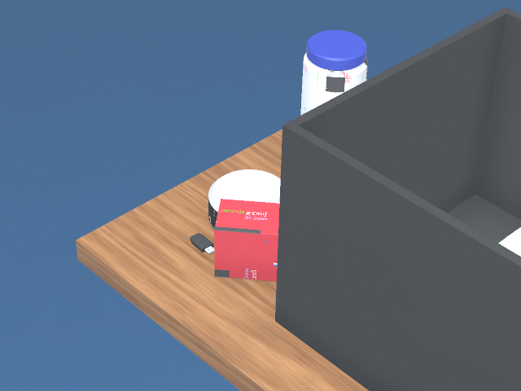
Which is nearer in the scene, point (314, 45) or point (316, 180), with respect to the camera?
point (316, 180)

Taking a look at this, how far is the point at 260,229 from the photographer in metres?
1.035

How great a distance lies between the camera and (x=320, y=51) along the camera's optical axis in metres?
1.146

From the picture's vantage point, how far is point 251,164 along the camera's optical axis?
1218 millimetres

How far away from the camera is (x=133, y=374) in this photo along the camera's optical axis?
6.938 ft

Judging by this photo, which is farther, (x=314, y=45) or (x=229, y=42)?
(x=229, y=42)

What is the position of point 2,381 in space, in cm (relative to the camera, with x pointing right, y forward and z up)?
(-49.2, 209.3, -35.4)

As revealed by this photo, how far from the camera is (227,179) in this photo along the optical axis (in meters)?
1.137

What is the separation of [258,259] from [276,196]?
90mm

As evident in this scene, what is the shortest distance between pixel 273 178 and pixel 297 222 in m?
0.213

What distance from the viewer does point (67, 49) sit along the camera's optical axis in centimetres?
307.4

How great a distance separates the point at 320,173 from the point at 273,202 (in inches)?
9.16

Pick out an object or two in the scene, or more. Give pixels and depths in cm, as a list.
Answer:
- plug (202, 243): 110.2 cm

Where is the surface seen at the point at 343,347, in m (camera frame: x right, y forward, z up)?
(0.072, 0.959, -0.132)

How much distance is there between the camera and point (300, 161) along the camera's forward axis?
89.2cm

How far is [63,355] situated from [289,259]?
50.47 inches

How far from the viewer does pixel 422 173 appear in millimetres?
1074

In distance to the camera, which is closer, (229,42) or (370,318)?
(370,318)
